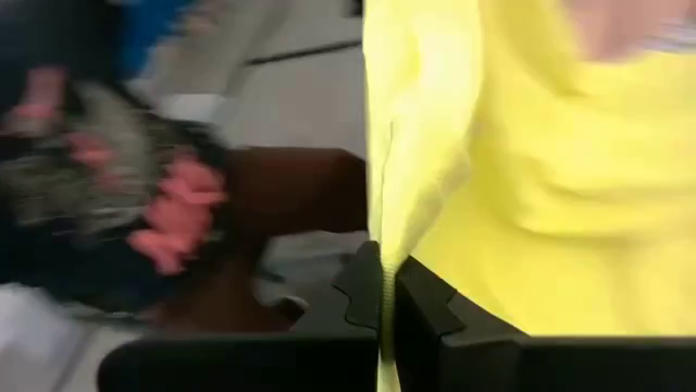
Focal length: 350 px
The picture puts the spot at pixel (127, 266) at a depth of sixty-eight centimetres.
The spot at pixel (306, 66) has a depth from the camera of two hundred twelve centimetres.
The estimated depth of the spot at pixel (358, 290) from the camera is seven centimetres.
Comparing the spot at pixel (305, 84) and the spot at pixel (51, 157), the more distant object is the spot at pixel (305, 84).
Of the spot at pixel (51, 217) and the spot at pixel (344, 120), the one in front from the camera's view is the spot at pixel (51, 217).
